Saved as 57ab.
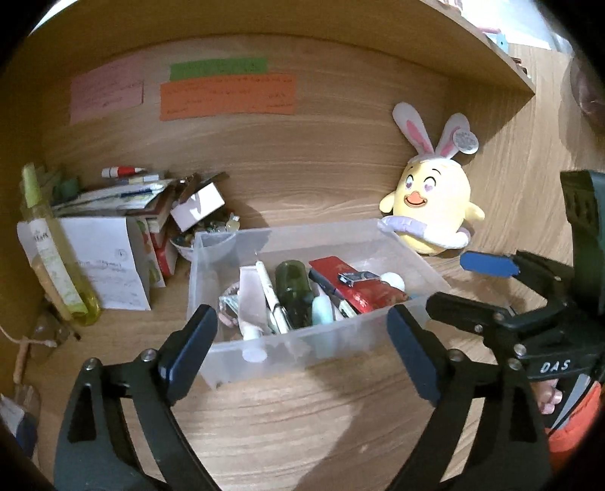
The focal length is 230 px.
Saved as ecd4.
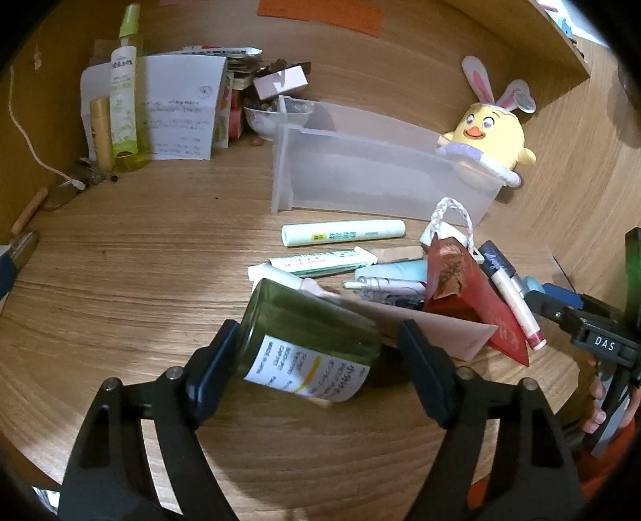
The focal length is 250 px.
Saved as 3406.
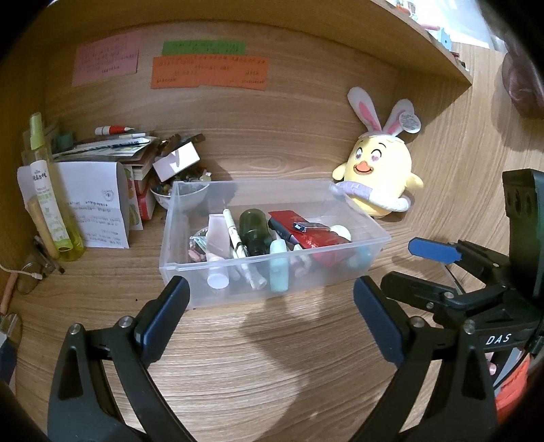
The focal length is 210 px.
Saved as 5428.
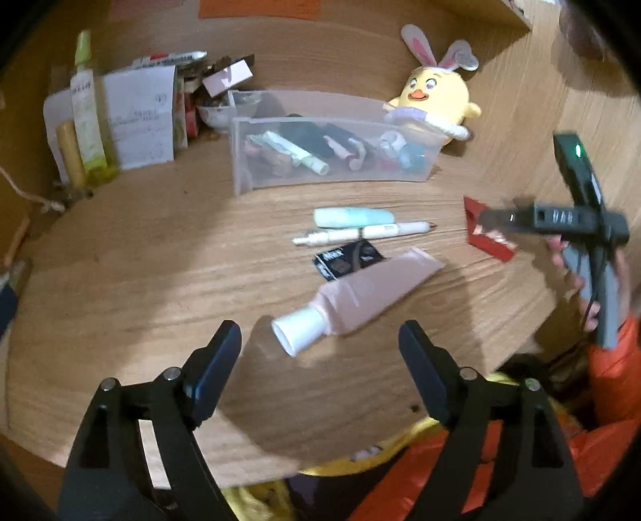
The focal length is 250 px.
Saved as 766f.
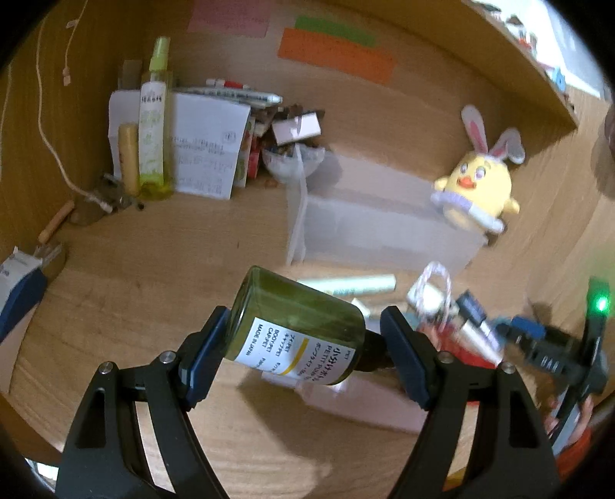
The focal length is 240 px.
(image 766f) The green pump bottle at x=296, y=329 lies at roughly 8 centimetres from the camera.
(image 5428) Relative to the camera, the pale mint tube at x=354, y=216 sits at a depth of 20 centimetres.
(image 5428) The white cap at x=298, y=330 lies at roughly 12 centimetres from the camera.
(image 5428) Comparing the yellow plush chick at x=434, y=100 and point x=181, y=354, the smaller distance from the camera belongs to point x=181, y=354.
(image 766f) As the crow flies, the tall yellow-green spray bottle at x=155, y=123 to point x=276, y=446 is 33 centimetres.
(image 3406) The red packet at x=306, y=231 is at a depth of 27 centimetres.
